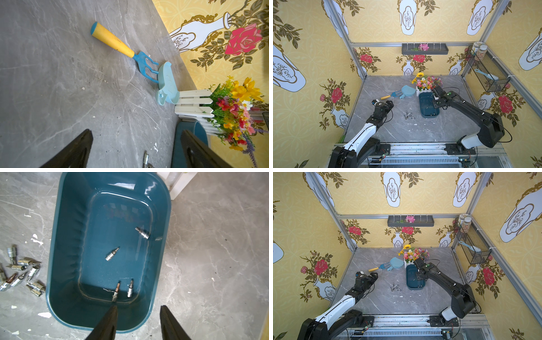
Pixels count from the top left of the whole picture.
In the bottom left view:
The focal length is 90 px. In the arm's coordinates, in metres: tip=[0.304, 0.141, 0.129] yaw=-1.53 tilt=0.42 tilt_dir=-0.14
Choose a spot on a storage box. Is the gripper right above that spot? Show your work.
Storage box: at (151, 186)
Spot straight below the gripper: (133, 277)
Offset right in the picture: about 0.027 m
Offset up in the picture: about 0.157 m
Picture right, in the arm's axes = (cos(yaw), sin(yaw)) = (cos(-1.53), sin(-1.53)) = (0.041, -0.999)
Picture up, in the arm's axes = (-sin(yaw), cos(yaw)) = (0.999, 0.041)
Move = offset right * picture right + offset up * picture up = 0.027 * (0.041, -0.999) + 0.157 * (0.999, 0.041) = (0.158, -0.021) m
Target = tip + move = (0.304, 0.141) + (0.158, -0.021) = (0.462, 0.120) m
Distance to move = sqrt(0.158^2 + (-0.021)^2) = 0.159 m
Lined up (within 0.02 m)? 0.159 >= 0.02, so no
